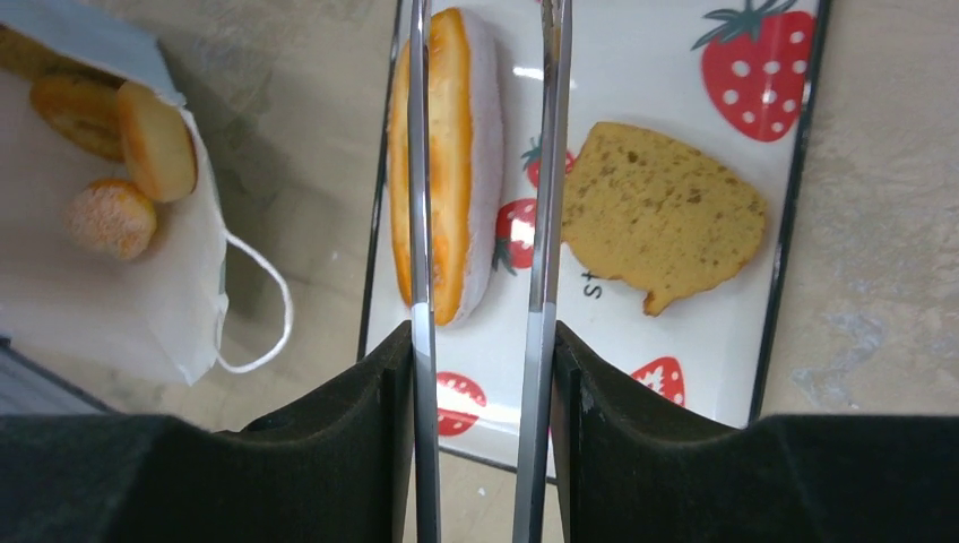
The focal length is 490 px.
Is the separation between the strawberry-print white tray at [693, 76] and the tool tip below 500 mm? Answer in JSON. -> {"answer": true}
What's the along-axis gap between the gripper tips and the bun at [154, 135]? Measure in millimetres. Answer in JSON. -> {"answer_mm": 201}
How should I move, left or right, to get my gripper in line with the bun at [154, 135]? Answer in JSON. -> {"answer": "left"}
